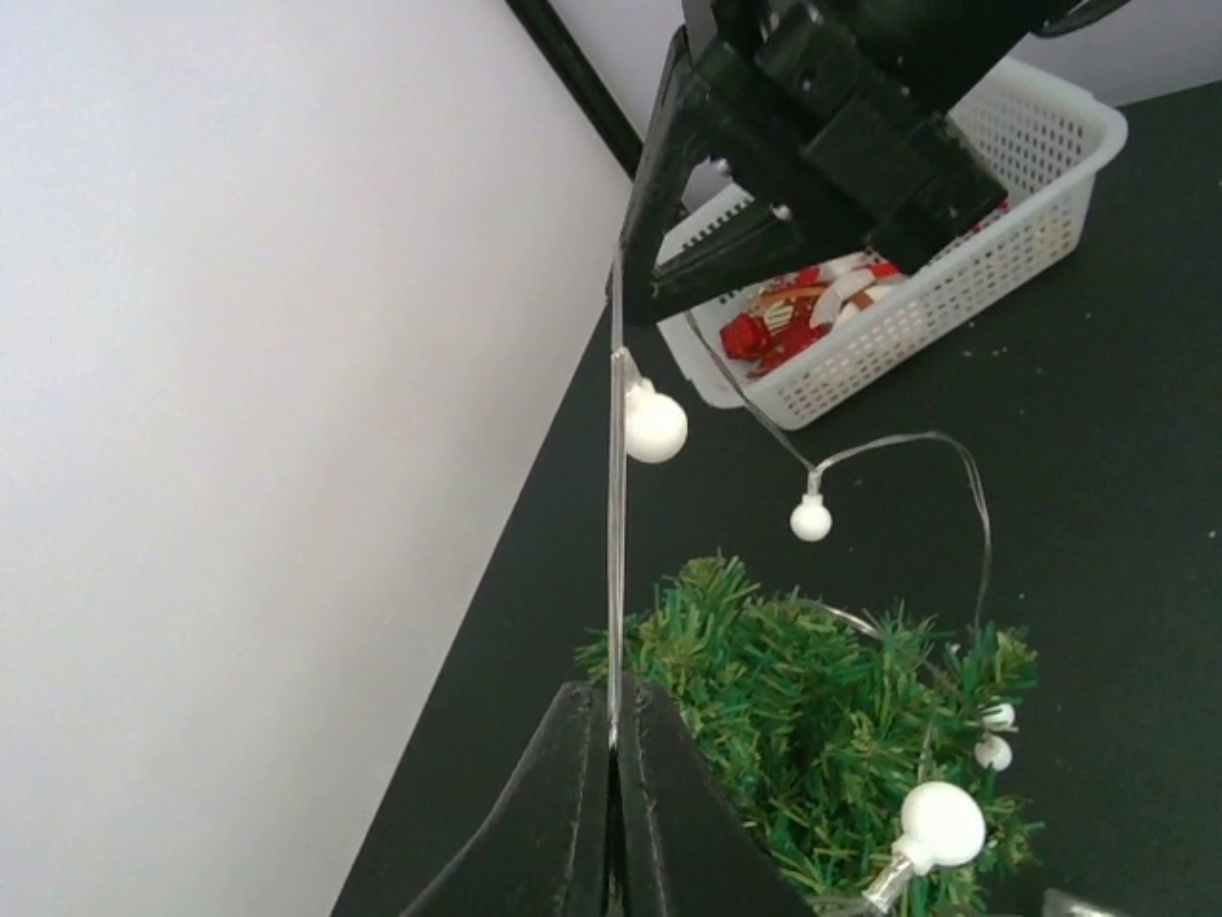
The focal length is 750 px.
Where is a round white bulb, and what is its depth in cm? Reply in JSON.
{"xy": [940, 816], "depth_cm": 15.3}
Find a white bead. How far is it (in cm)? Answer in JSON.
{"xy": [808, 520], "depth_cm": 29.5}
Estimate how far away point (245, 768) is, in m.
0.606
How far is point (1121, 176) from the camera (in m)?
0.607
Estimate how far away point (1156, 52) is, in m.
0.660
